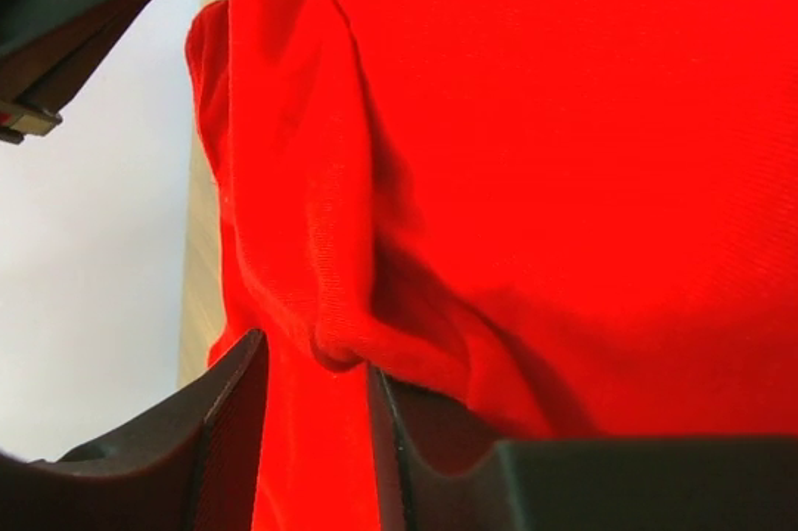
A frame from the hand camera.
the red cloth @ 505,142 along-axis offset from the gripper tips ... 1.0 centimetres
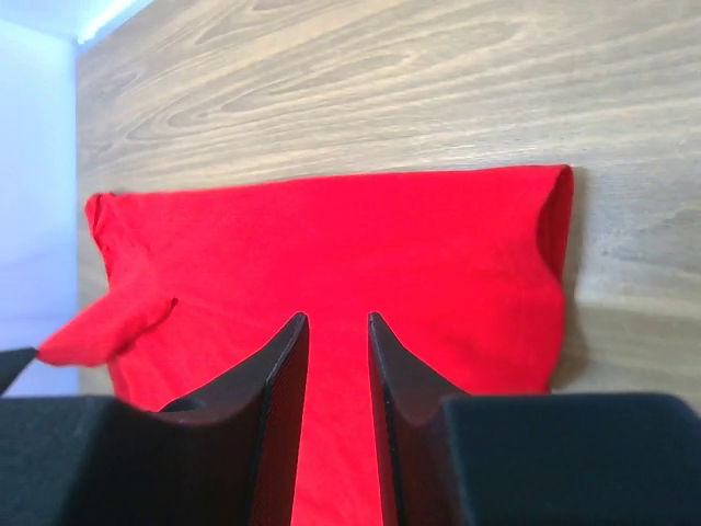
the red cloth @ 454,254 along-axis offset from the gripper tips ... 7.1 centimetres
